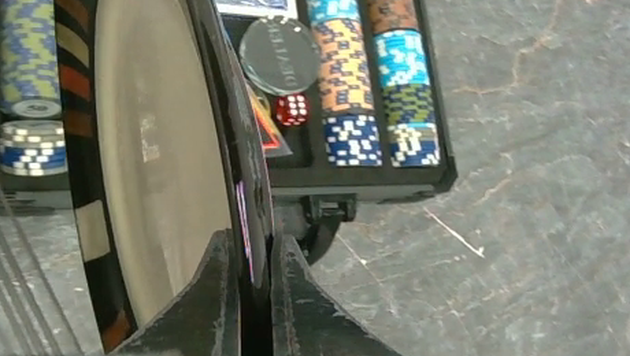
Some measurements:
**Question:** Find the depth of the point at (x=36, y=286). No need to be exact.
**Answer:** 0.37 metres

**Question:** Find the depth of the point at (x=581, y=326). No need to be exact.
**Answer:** 0.55 metres

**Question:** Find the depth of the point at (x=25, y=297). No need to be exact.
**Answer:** 0.36 metres

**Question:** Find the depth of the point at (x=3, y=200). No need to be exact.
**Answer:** 0.32 metres

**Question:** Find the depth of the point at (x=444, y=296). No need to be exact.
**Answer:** 0.49 metres

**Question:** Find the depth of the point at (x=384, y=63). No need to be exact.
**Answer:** 0.45 metres

